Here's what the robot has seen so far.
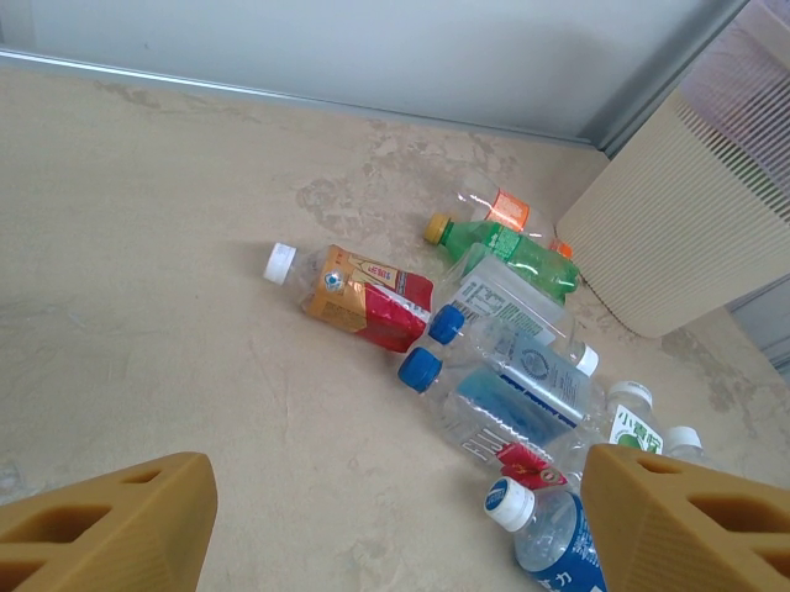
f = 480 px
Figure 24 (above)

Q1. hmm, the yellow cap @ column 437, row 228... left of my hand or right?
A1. Right

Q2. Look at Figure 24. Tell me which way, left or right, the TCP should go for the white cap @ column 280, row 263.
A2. Left

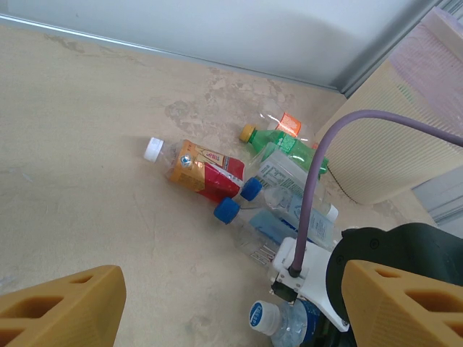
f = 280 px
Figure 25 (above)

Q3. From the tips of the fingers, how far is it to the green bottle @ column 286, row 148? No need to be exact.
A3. 0.40 metres

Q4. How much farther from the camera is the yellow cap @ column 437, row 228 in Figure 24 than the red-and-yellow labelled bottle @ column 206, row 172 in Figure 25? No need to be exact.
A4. 0.14 metres

